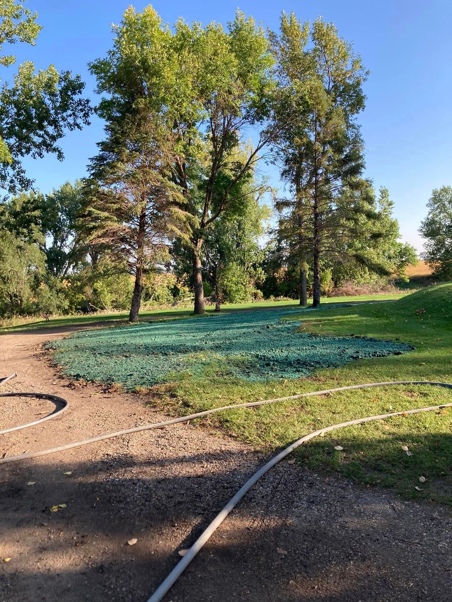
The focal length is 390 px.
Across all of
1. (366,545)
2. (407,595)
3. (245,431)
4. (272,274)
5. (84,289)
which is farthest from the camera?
(272,274)

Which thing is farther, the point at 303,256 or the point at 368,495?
the point at 303,256

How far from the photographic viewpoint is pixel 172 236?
18000mm

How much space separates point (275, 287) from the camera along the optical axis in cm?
4328

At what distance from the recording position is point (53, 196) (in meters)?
43.7

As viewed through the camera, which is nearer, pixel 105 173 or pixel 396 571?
pixel 396 571

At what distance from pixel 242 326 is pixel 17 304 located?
89.8ft

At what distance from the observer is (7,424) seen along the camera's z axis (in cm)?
463

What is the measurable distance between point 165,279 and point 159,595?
32.1 m

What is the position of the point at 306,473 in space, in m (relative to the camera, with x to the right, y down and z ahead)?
(0.64, 1.37, 3.10)

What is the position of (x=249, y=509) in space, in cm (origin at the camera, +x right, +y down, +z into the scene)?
(16, 143, 267)

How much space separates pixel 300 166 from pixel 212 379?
19810 mm

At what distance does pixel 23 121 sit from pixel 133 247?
6.82m

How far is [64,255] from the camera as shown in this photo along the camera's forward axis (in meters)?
44.8

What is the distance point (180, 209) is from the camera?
1830 centimetres

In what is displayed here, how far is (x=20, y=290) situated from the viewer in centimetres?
3231

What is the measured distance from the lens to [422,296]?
14680 mm

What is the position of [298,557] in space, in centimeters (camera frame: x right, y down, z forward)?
(40, 143, 218)

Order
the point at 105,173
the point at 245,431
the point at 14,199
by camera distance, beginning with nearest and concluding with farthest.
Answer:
the point at 245,431, the point at 105,173, the point at 14,199

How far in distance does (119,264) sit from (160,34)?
34.3 feet

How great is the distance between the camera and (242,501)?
2.76 meters

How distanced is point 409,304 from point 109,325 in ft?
42.0

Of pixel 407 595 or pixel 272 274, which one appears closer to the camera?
pixel 407 595
